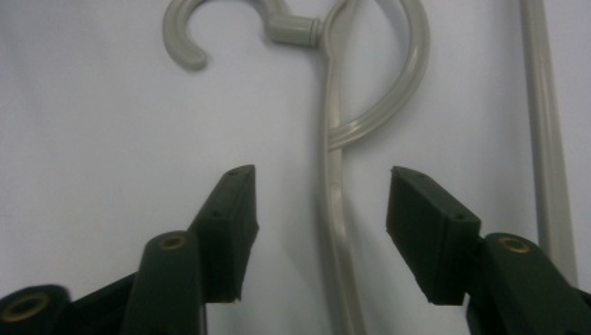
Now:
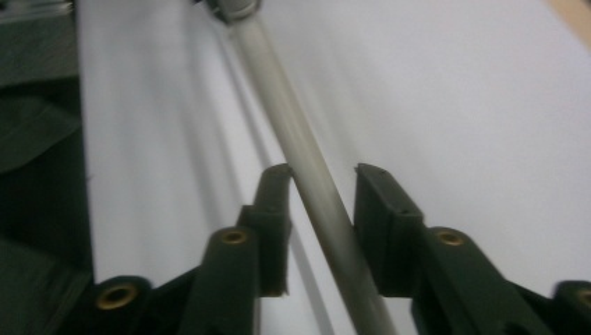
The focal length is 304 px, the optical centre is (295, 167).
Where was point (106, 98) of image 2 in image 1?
out of view
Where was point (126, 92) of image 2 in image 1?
out of view
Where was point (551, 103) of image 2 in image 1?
out of view
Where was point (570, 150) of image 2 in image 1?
out of view
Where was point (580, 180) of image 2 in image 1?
out of view
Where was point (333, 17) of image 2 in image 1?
out of view
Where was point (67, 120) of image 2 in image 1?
out of view
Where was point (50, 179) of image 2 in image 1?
out of view
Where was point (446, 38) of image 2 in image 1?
out of view
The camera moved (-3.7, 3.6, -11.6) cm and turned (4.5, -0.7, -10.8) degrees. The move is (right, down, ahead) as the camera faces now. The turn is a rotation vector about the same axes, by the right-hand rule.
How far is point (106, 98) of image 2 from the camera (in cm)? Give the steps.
In image 1: out of view, so can't triangulate
Depth ≈ 24.8 cm
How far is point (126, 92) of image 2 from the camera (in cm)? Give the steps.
In image 1: out of view, so can't triangulate
Depth ≈ 25.2 cm
